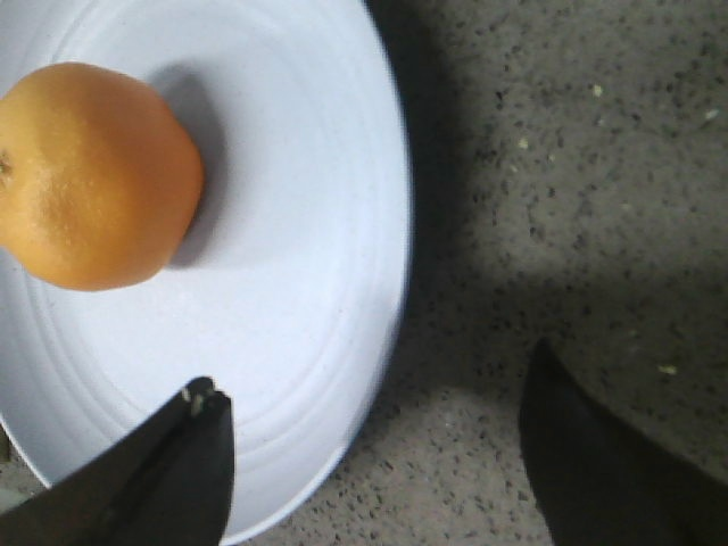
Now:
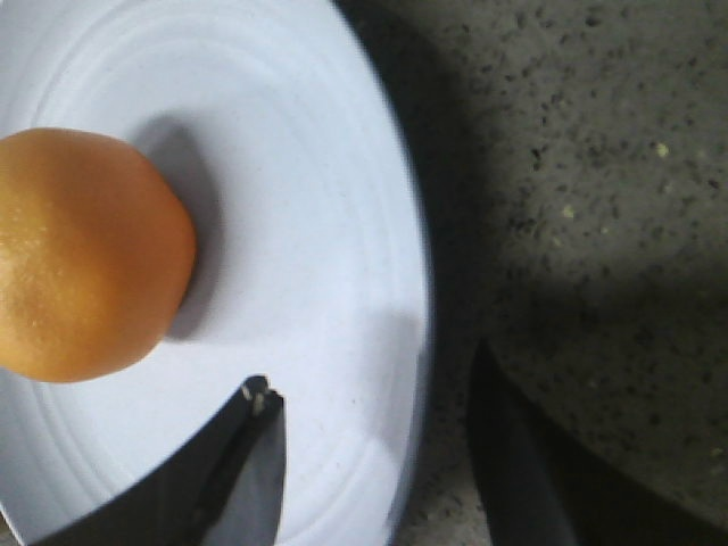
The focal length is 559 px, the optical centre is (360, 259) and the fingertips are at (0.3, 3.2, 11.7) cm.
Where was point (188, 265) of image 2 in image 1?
[197, 192]
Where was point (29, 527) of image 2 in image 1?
[31, 445]
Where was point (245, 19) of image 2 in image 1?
out of view
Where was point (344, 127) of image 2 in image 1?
[340, 71]
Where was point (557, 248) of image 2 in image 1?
[514, 174]
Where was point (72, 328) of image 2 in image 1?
[98, 233]
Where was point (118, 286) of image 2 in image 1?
[139, 202]
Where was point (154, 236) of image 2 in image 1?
[170, 161]
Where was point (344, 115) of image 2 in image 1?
[340, 60]
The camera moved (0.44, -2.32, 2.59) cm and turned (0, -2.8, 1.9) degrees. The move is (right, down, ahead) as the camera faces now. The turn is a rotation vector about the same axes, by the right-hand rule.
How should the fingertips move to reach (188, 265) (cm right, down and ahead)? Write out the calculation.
Same point in image 1: (197, 192)
Lens distortion: small
With the camera's turn undone = (197, 192) rotated by (0, 2.8, -1.9) degrees = (224, 198)
Parallax in y = 198 - 265 = -67 px
Pixels from centre = 198 - 259 = -61 px
Depth = (focal length × move down - pixels from centre × move ahead) / parallax = (559 × (-2.32) - (-61) × 2.59) / (-67) = (-1296.88 - (-157.99)) / (-67) = -1138.89 / (-67) = 17.0 cm
Right of the camera = (x - centre x) × depth / focal length = (188 - 360) × 17.0 / 559 = -5.2 cm
Down from the camera = (y - centre y) × depth / focal length = (265 - 259) × 17.0 / 559 = 0.2 cm
Offset = (right, down, depth) - fingertips = (-5.2, 0.2, 17.0) - (0.3, 3.2, 11.7) = (-5.5, -3.0, 5.3) cm
Would closing now pinch that exact spot? no
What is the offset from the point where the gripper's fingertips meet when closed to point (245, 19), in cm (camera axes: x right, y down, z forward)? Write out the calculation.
Same point in image 1: out of view, so can't triangulate
Depth by eye ≈ 16.0 cm
Right of the camera = (x - centre x) × depth / focal length = (245 - 360) × 16.0 / 559 = -3.3 cm
Down from the camera = (y - centre y) × depth / focal length = (19 - 259) × 16.0 / 559 = -6.9 cm
Offset = (right, down, depth) - fingertips = (-3.3, -6.9, 16.0) - (0.3, 3.2, 11.7) = (-3.6, -10.1, 4.3) cm
Would closing now pinch that exact spot? no
